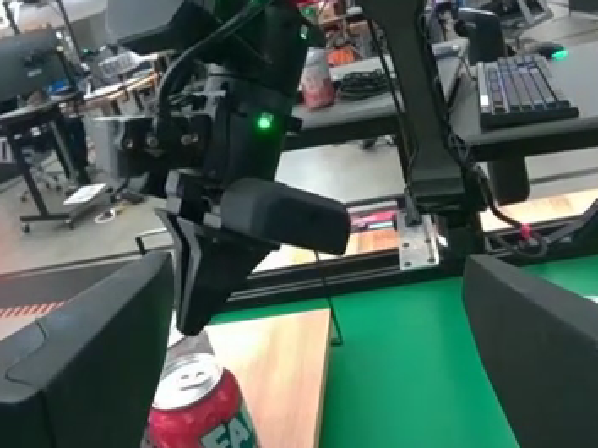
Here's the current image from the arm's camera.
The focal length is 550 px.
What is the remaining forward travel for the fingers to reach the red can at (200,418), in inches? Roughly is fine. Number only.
7

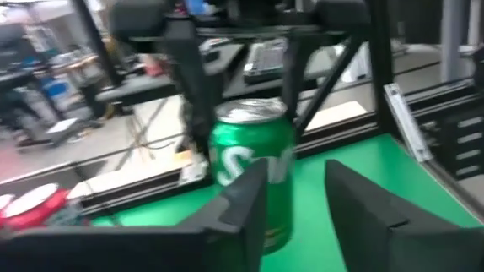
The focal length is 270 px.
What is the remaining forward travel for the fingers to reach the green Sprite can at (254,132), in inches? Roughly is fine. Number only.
3

